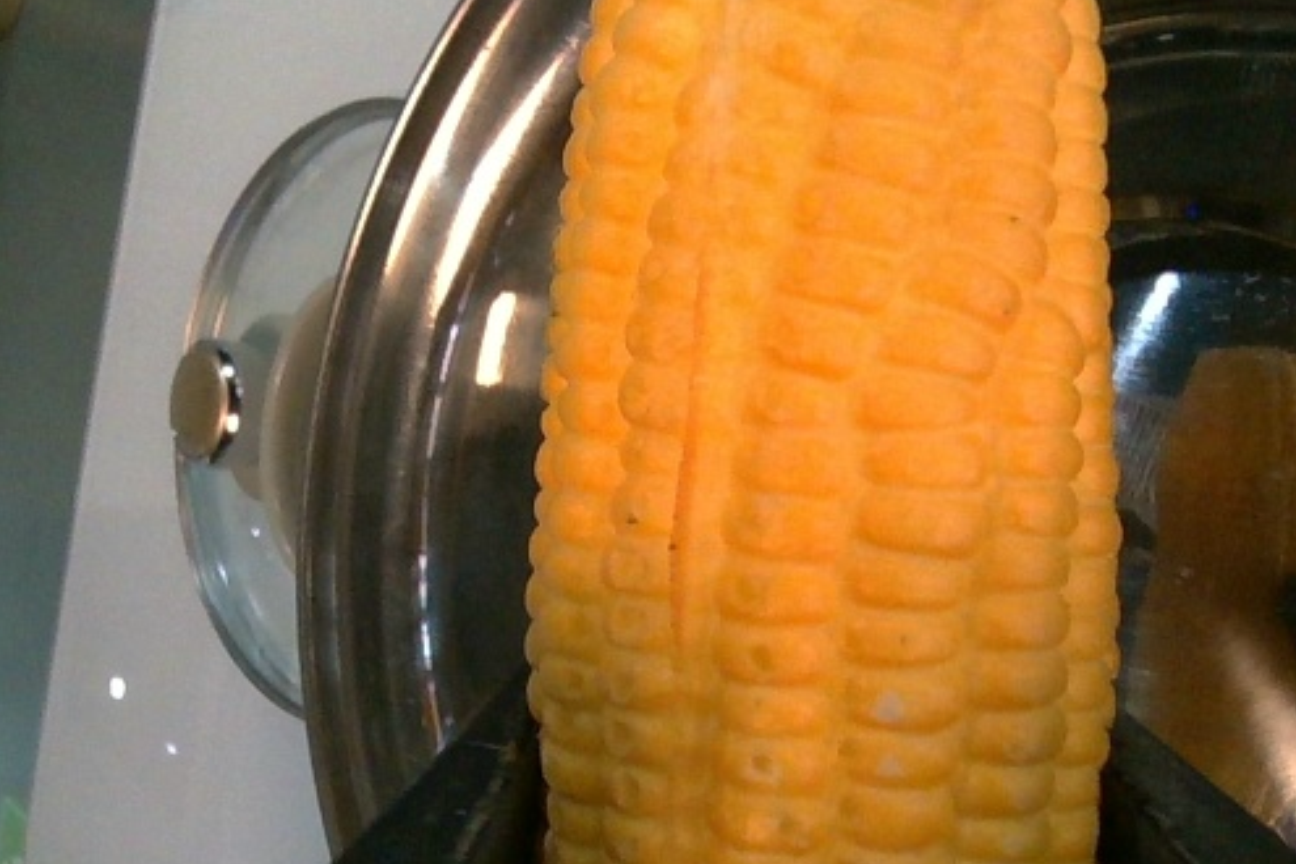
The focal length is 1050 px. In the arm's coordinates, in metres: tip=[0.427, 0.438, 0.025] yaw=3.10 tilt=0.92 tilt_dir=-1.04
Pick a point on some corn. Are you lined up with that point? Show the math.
Corn: at (828, 475)
Spot straight below the gripper: (792, 696)
Gap right in the picture ≈ 0.019 m
Gap up in the picture ≈ 0.015 m
Picture right, in the arm's axes = (cos(yaw), sin(yaw)) = (cos(3.10), sin(3.10)) = (-0.999, 0.042)
Picture up, in the arm's axes = (-sin(yaw), cos(yaw)) = (-0.042, -0.999)
Move = gap right * picture right + gap up * picture up = 0.019 * (-0.999, 0.042) + 0.015 * (-0.042, -0.999) = (-0.020, -0.014) m
New position = tip + move = (0.427, 0.438) + (-0.020, -0.014) = (0.407, 0.424) m
Length of the move = sqrt((-0.020)^2 + (-0.014)^2) = 0.024 m
Lined up (within 0.02 m)? 0.024 >= 0.02, so no
